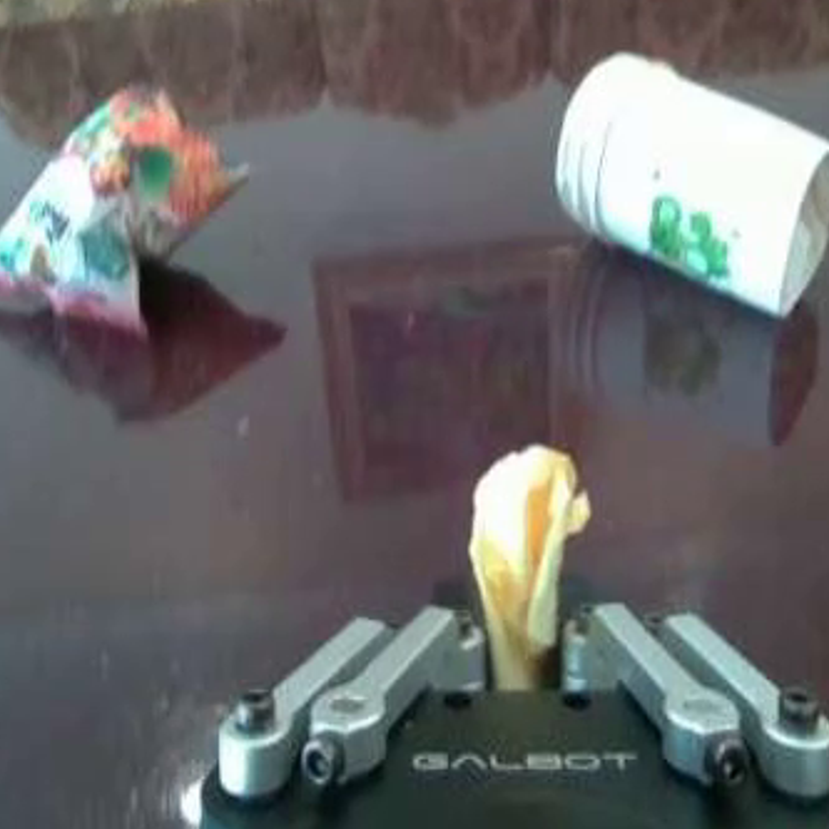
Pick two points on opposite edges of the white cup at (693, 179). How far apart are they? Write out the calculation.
Real span ≈ 12.2 cm
Edges: (567, 121), (827, 241)
Span in the image = √((827 - 567)² + (241 - 121)²) = 286 px
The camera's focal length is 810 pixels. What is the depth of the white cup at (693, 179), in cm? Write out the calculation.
Depth = focal length · real span / span in the image = 810 · 12.2 / 286 = 34.6 cm
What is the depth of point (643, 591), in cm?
25.4
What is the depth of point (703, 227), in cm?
35.1
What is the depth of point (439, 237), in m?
0.43
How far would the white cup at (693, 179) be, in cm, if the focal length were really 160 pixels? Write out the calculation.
Depth = focal length · real span / span in the image = 160 · 12.2 / 286 = 6.8 cm
